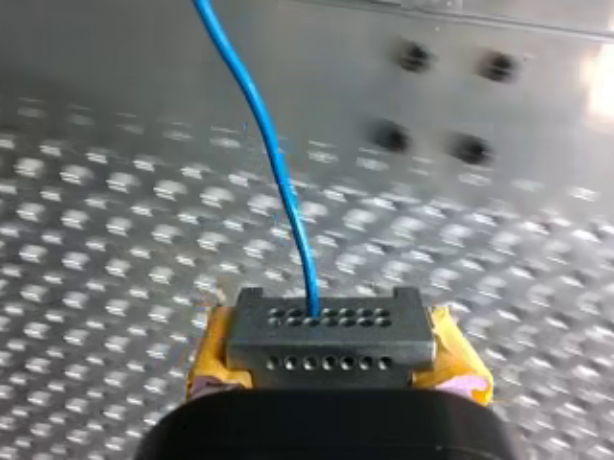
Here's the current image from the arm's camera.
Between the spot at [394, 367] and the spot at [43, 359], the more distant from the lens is the spot at [43, 359].
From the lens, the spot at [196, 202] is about 240 mm away.
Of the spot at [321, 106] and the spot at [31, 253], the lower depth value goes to the spot at [321, 106].
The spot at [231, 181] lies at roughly 235 mm from the camera.
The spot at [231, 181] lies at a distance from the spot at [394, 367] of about 139 mm.
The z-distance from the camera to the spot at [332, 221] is 234 mm.
